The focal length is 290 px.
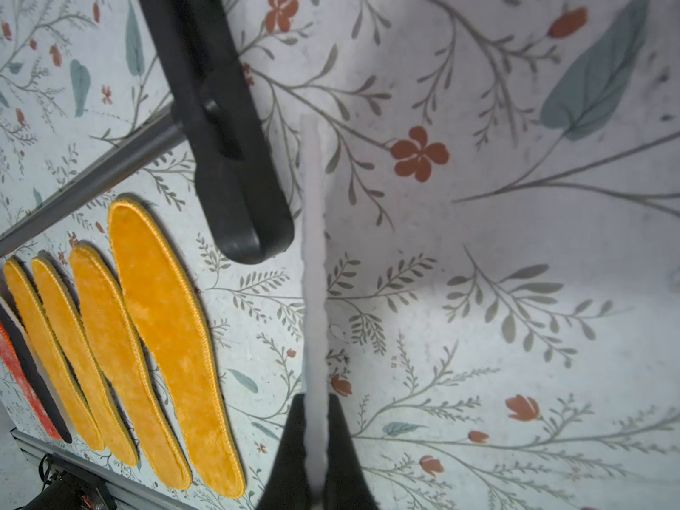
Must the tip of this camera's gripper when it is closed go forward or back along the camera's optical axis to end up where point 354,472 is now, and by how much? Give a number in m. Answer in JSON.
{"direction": "back", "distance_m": 0.029}

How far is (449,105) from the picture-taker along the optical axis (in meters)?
0.101

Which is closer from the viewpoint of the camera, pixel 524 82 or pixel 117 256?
pixel 524 82

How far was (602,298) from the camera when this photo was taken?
4.08 inches

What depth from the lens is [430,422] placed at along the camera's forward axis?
146mm

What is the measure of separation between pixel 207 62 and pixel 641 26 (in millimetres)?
134

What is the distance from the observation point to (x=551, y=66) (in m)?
0.089

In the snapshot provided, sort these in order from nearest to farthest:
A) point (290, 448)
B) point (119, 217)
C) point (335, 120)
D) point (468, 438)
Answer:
point (290, 448) → point (335, 120) → point (468, 438) → point (119, 217)

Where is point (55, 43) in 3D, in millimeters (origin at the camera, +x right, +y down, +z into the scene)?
(-179, -123, 161)

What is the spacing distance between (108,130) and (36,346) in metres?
0.319

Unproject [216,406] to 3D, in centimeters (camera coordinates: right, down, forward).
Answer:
(-9.3, 10.5, 20.7)

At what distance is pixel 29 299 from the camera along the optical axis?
0.279 m

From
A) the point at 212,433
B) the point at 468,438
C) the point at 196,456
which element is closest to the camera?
the point at 468,438

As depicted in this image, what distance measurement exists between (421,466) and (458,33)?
0.181 m

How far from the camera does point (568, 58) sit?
0.087 metres

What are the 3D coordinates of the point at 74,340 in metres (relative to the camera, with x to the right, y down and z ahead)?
(-0.264, 0.079, 0.260)

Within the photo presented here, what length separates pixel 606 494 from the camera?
0.124 meters

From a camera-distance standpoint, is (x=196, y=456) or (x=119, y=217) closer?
(x=119, y=217)

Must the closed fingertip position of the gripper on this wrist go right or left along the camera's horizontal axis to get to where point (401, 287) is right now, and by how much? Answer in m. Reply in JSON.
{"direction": "right", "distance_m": 0.034}

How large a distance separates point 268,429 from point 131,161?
18.1cm

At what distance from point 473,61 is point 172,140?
0.127m

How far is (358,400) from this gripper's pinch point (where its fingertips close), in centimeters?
7.0

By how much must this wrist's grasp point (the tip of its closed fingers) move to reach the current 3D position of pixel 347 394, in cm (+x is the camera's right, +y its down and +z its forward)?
(1.1, 2.3, 6.5)

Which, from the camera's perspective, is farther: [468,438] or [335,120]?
[468,438]

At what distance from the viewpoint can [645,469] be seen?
116 millimetres

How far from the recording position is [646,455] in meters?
0.114

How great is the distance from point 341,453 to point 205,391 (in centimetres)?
17.6
